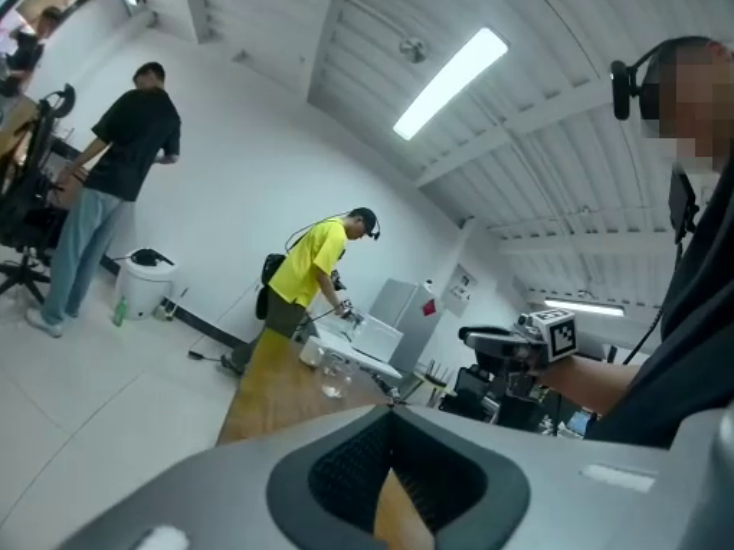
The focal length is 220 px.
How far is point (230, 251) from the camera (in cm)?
190.0
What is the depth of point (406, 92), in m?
1.619
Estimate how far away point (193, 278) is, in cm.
176.8
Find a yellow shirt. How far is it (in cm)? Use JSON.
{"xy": [320, 248], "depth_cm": 140.3}
